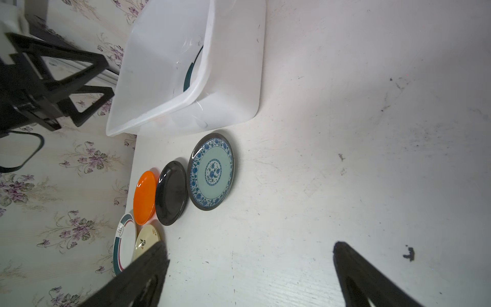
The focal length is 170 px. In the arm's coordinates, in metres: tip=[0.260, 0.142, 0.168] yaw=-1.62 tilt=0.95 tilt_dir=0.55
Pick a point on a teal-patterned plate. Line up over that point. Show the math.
Teal-patterned plate: at (210, 166)
Where the gripper would land: (328, 224)
Gap right in the picture ≈ -0.234 m
Gap up in the picture ≈ 0.097 m
Picture right, in the arm's axes = (cos(yaw), sin(yaw)) = (cos(-1.62), sin(-1.62)) = (-0.049, -0.999)
Picture up, in the arm's axes = (-sin(yaw), cos(yaw)) = (0.999, -0.049)
Move = gap right × picture right + gap up × picture up = -0.234 × (-0.049, -0.999) + 0.097 × (0.999, -0.049) = (0.108, 0.229) m
New position = tip + move = (0.260, 0.142) + (0.108, 0.229) = (0.368, 0.371) m
Distance to move = √(0.108² + 0.229²) = 0.253 m
Lined up already (within 0.02 m)? 0.253 ≥ 0.02, so no
